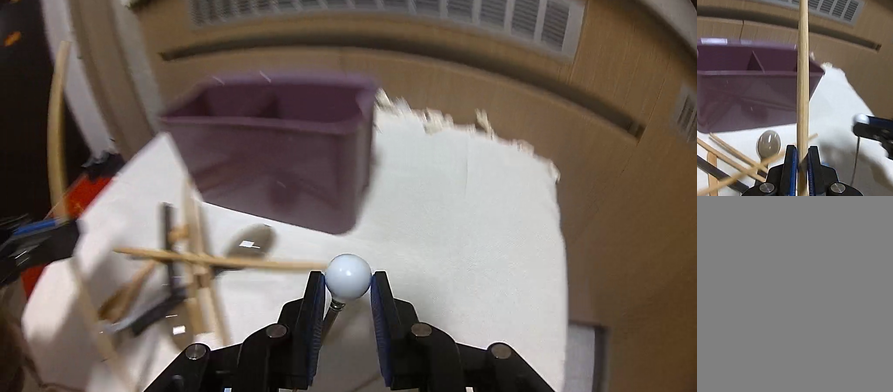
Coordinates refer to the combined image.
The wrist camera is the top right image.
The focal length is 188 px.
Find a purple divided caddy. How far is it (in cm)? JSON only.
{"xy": [738, 89], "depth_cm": 21.8}
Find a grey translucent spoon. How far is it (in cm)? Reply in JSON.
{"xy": [769, 143], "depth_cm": 26.3}
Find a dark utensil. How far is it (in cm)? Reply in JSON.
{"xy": [702, 163], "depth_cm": 20.1}
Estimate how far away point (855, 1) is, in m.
0.426
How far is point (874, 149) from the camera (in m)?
0.345
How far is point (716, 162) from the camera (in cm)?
21.6
